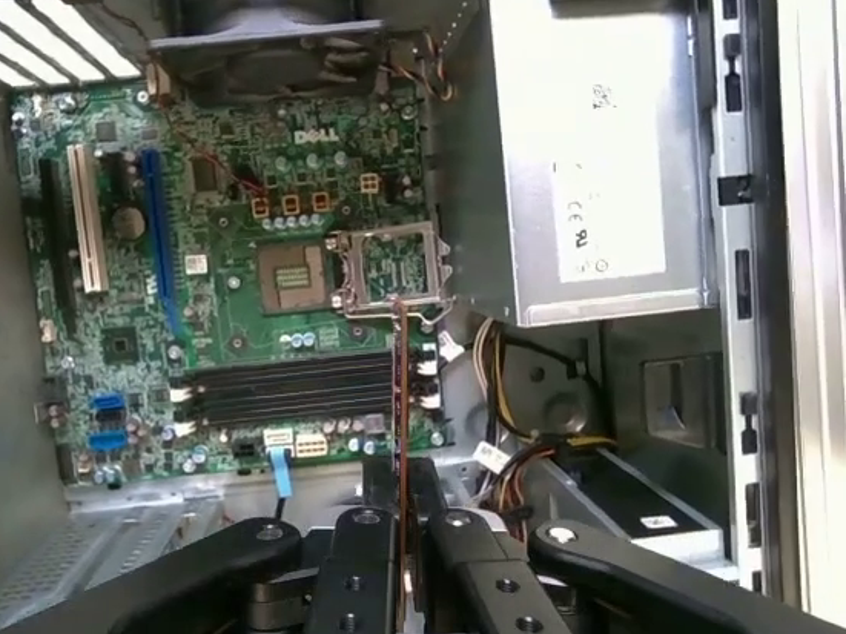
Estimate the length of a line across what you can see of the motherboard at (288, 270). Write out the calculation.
True span ≈ 24.7 cm
Edge pixels: (37, 292), (441, 257)
Span in pixels = √((441 − 37)² + (292 − 257)²) = 406 px
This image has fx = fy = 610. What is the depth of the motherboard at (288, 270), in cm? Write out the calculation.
Depth = focal length × true span ÷ span in pixels = 610 × 24.7 ÷ 406 = 37.1 cm
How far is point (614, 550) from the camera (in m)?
0.101
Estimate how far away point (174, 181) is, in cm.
37.0
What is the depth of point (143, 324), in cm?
37.6
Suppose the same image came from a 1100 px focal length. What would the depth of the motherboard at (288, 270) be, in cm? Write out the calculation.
Depth = focal length × true span ÷ span in pixels = 1100 × 24.7 ÷ 406 = 66.9 cm
